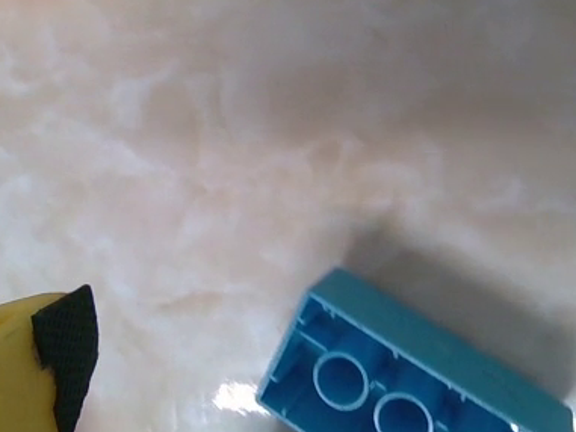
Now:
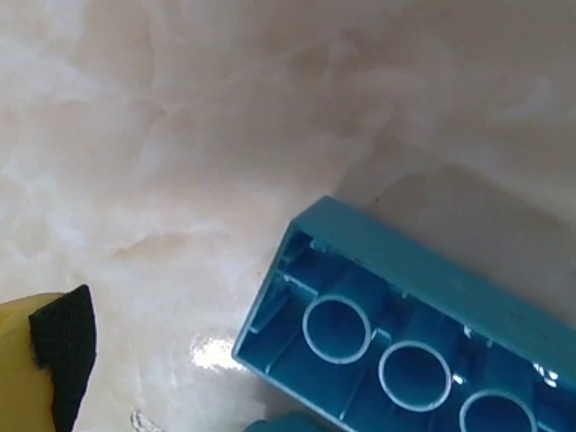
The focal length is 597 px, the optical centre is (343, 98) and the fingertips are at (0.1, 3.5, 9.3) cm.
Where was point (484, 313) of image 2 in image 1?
[462, 373]
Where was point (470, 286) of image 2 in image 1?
[453, 348]
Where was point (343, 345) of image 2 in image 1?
[346, 394]
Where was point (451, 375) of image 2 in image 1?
[433, 423]
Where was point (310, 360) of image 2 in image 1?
[319, 406]
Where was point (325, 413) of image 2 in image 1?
out of view
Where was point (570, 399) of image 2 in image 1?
out of view
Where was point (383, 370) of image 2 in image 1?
[378, 417]
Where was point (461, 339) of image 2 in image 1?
[445, 393]
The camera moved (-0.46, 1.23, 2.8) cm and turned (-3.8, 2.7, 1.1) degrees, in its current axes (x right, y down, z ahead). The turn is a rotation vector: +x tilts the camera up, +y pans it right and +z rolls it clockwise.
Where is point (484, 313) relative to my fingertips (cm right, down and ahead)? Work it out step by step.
Match in image 1: (462, 373)
Lens distortion: small
Corrected for the turn = (462, 373) rotated by (3.8, -2.7, -1.1) degrees = (435, 322)
Disparity in x = 435 - 484 = -49 px
Pixels from centre = 435 - 343 = 92 px
Depth = (focal length * move right - pixels from centre * move ahead) / disparity = (597 * (-0.46) - 92 * 2.8) / (-49) = (-274.62 - 257.6) / (-49) = -532.22 / (-49) = 10.9 cm
Right of the camera = (x - centre x) * depth / focal length = (484 - 343) * 10.9 / 597 = 2.6 cm
Down from the camera = (y - centre y) * depth / focal length = (313 - 98) * 10.9 / 597 = 3.9 cm
Offset = (right, down, depth) - fingertips = (2.6, 3.9, 10.9) - (0.1, 3.5, 9.3) = (2.5, 0.4, 1.6) cm
Is that point where the fingertips would close? maybe
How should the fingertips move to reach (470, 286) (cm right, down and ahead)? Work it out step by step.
Match in image 1: (453, 348)
Lens distortion: small
Corrected for the turn = (453, 348) rotated by (3.8, -2.7, -1.1) degrees = (426, 299)
Disparity in x = 426 - 470 = -44 px
Pixels from centre = 426 - 343 = 83 px
Depth = (focal length * move right - pixels from centre * move ahead) / disparity = (597 * (-0.46) - 83 * 2.8) / (-44) = (-274.62 - 232.4) / (-44) = -507.02 / (-44) = 11.5 cm
Right of the camera = (x - centre x) * depth / focal length = (470 - 343) * 11.5 / 597 = 2.4 cm
Down from the camera = (y - centre y) * depth / focal length = (286 - 98) * 11.5 / 597 = 3.6 cm
Offset = (right, down, depth) - fingertips = (2.4, 3.6, 11.5) - (0.1, 3.5, 9.3) = (2.3, 0.1, 2.2) cm
Is that point where the fingertips would close? no
